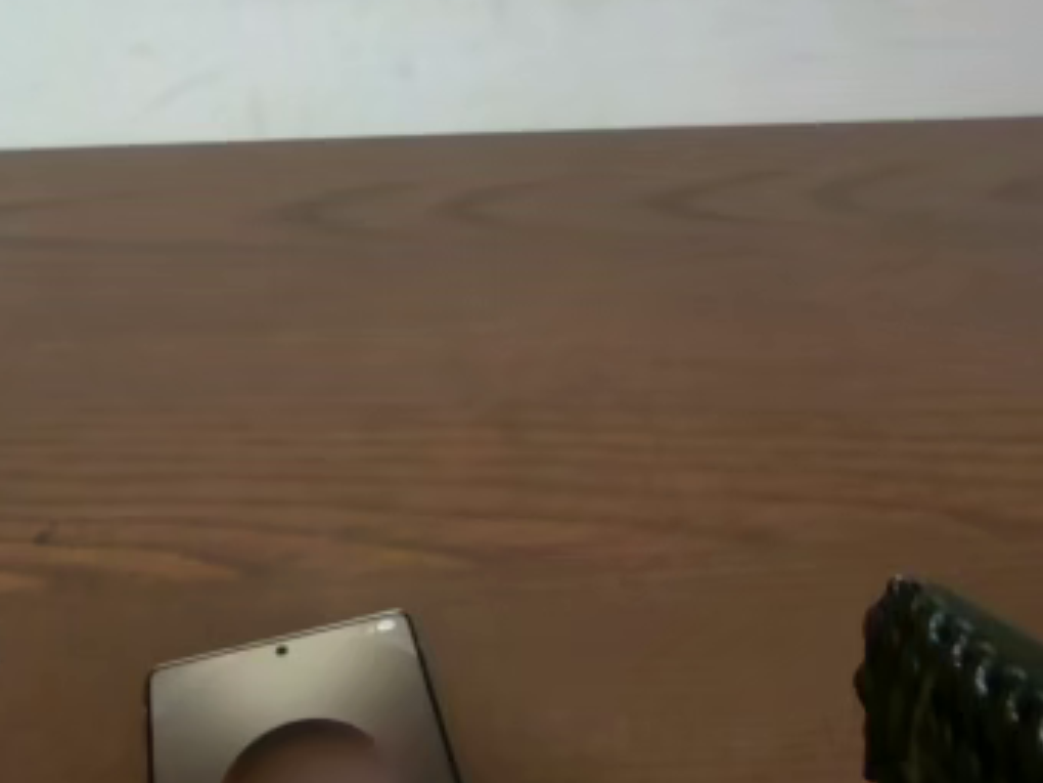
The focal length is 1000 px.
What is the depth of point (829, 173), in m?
0.56
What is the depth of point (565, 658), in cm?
28.7
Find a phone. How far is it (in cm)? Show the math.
Location: (296, 723)
Edge pixels: (148, 723), (443, 723)
Size in pixels = 443 - 148 = 295 px
Physical size: about 7.9 cm
Depth = focal length * physical size / size in pixels = 1000 * 7.9 / 295 = 26.8 cm
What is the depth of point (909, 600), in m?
0.09
